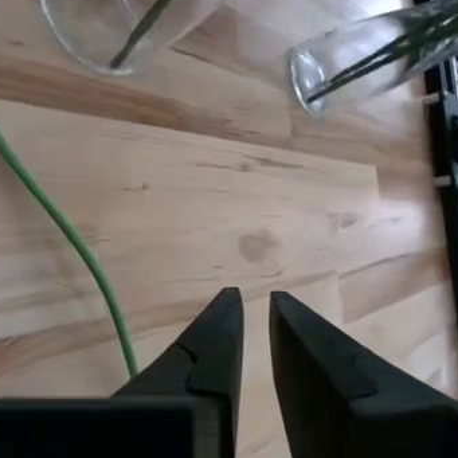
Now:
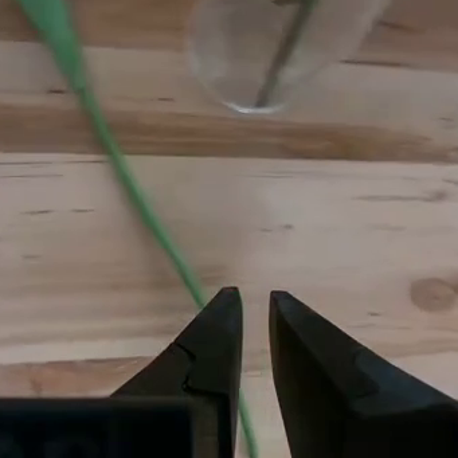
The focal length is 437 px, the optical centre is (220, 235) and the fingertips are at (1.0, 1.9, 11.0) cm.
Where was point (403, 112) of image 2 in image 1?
[212, 96]
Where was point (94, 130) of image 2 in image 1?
out of view
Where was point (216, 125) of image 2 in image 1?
[70, 80]
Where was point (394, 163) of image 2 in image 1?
[213, 137]
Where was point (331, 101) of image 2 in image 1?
[162, 77]
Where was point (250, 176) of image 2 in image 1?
[108, 135]
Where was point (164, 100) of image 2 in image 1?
[20, 43]
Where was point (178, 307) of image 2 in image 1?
[52, 272]
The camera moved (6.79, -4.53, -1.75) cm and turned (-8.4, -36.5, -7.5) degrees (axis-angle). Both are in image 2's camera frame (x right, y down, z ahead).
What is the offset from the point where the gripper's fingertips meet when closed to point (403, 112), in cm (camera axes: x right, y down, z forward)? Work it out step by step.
Match in image 1: (212, 96)
Lens distortion: small
Corrected for the turn = (212, 96) rotated by (8.4, 36.5, 7.5) degrees = (576, -5)
Shift in x = 576 - 403 = 173 px
Pixels from centre = 576 - 220 = 356 px
Depth = (focal length * move right - pixels from centre * move ahead) / shift = (437 * 6.79 - 356 * (-1.75)) / 173 = (2967.23 - (-623)) / 173 = 3590.23 / 173 = 20.8 cm
Right of the camera = (x - centre x) * depth / focal length = (403 - 220) * 20.8 / 437 = 8.7 cm
Down from the camera = (y - centre y) * depth / focal length = (112 - 235) * 20.8 / 437 = -5.9 cm
From the fingertips = (right, down, depth) - fingertips = (8.7, -5.9, 20.8) - (1.0, 1.9, 11.0) = (7.7, -7.8, 9.8) cm
Is that point where the fingertips would close? no
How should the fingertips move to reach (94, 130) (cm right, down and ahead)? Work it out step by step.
Match in image 1: out of view, so can't triangulate
Depth by eye ~ 18.1 cm
Right of the camera = (x - centre x) * depth / focal length = (94 - 220) * 18.1 / 437 = -5.2 cm
Down from the camera = (y - centre y) * depth / focal length = (130 - 235) * 18.1 / 437 = -4.3 cm
From the fingertips = (right, down, depth) - fingertips = (-5.2, -4.3, 18.1) - (1.0, 1.9, 11.0) = (-6.2, -6.2, 7.1) cm
Is that point where the fingertips would close? no
